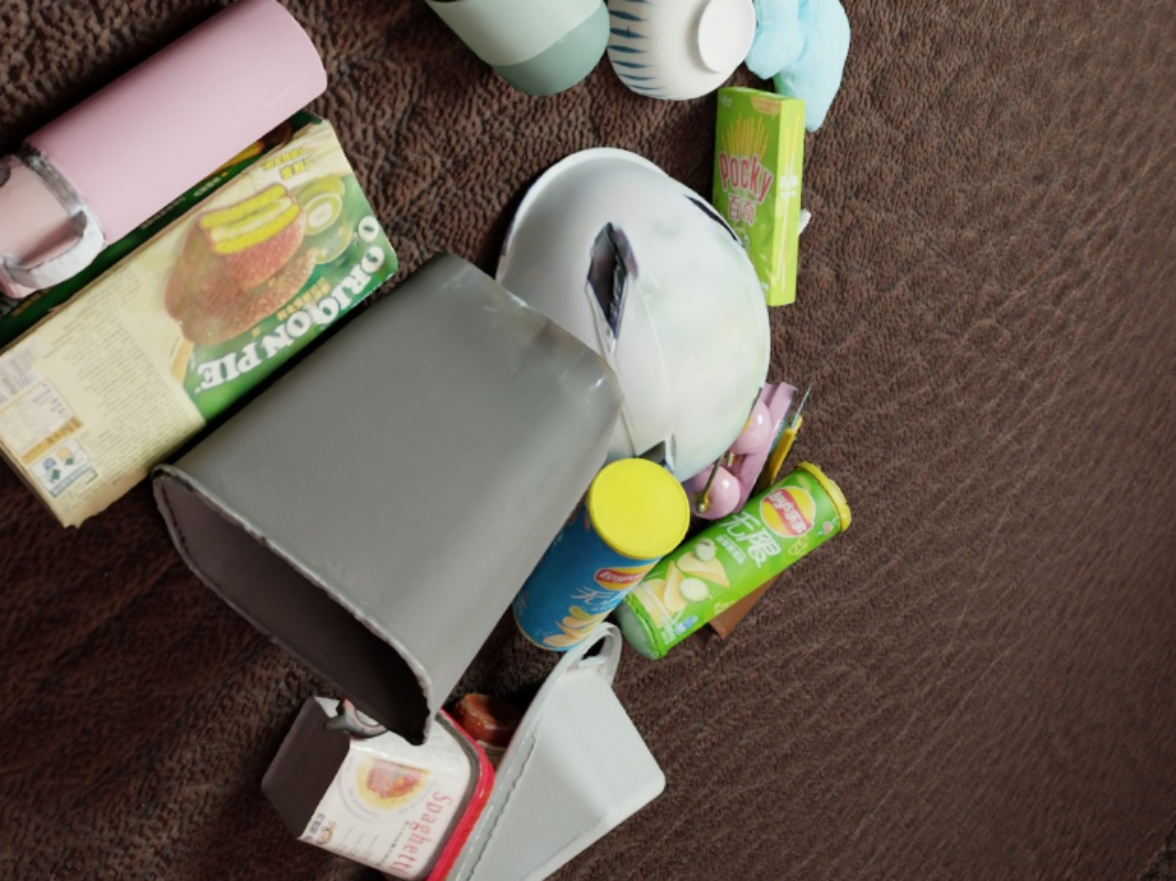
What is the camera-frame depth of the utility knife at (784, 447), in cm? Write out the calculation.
Edge pixels: (807, 386), (761, 493)
True span across the line of sight ≈ 10.2 cm
Span in the image = √((807 - 761)² + (493 - 386)²) = 116 px
Focal length ≈ 1390 px
Depth = focal length · true span / span in the image = 1390 · 10.2 / 116 = 122.2 cm
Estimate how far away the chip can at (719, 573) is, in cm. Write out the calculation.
Edge pixels: (624, 636), (841, 490)
True span across the line of sight ≈ 22.8 cm
Span in the image = √((841 - 624)² + (636 - 490)²) = 262 px
Depth = focal length · true span / span in the image = 1390 · 22.8 / 262 = 121.0 cm
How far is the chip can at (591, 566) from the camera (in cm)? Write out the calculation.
Edge pixels: (519, 629), (673, 476)
True span across the line of sight ≈ 15.7 cm
Span in the image = √((673 - 519)² + (629 - 476)²) = 217 px
Depth = focal length · true span / span in the image = 1390 · 15.7 / 217 = 100.6 cm
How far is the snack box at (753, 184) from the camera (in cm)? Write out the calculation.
Edge pixels: (770, 91), (770, 306)
True span across the line of sight ≈ 16.5 cm
Span in the image = 306 - 91 = 215 px
Depth = focal length · true span / span in the image = 1390 · 16.5 / 215 = 106.7 cm
